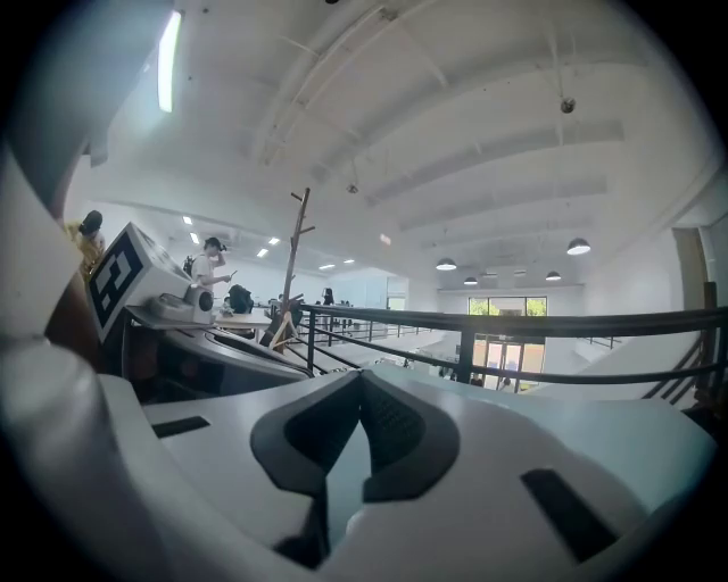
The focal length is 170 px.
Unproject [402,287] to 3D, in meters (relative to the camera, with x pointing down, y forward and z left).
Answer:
(0.025, 5.562, -1.262)

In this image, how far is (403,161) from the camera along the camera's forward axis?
113.13 inches

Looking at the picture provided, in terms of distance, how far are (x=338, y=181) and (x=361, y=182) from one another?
51.1 cm

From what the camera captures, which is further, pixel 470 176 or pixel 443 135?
pixel 470 176

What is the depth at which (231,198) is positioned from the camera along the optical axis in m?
2.319

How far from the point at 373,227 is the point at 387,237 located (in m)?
0.560

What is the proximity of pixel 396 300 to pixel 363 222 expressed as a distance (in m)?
2.656

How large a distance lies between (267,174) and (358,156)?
174.1 centimetres

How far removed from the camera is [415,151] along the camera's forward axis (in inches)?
102.27

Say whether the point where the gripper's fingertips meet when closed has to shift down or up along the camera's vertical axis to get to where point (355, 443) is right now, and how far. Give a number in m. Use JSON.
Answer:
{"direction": "down", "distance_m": 0.276}

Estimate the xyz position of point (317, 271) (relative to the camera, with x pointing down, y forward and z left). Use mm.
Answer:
(-454, 5014, 1372)

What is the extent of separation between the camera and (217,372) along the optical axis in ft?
0.254

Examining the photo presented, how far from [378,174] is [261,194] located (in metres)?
2.361

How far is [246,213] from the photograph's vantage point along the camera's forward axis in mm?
2545

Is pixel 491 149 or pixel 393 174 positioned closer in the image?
pixel 491 149

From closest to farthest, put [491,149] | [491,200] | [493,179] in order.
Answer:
[491,149] < [493,179] < [491,200]

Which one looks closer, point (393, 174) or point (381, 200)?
point (393, 174)

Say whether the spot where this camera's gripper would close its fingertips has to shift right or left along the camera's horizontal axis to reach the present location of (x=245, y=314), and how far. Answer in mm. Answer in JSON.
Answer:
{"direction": "left", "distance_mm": 1940}

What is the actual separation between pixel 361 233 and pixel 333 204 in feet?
3.467

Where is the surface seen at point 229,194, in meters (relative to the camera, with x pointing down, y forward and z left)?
(-1.562, 2.275, 2.297)

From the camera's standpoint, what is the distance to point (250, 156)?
2.295m

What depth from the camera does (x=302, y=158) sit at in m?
2.652

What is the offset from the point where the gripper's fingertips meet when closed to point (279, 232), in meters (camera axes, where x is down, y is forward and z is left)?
(-1.095, 2.934, 1.627)

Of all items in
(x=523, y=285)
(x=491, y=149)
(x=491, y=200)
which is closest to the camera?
(x=491, y=149)

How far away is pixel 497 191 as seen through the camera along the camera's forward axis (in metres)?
2.957

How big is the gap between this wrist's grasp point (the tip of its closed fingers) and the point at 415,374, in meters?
0.719

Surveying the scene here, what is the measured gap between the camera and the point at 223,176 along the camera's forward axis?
2130 millimetres
